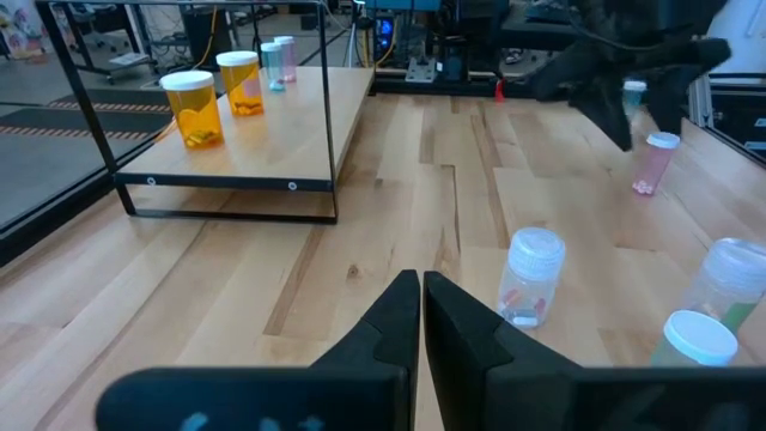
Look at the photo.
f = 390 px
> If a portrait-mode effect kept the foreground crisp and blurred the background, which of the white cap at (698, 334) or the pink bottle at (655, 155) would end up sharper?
the white cap
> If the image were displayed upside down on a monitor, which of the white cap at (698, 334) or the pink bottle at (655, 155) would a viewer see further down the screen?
the pink bottle
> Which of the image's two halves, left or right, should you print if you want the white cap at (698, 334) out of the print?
left
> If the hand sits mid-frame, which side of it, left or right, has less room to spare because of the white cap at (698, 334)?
right
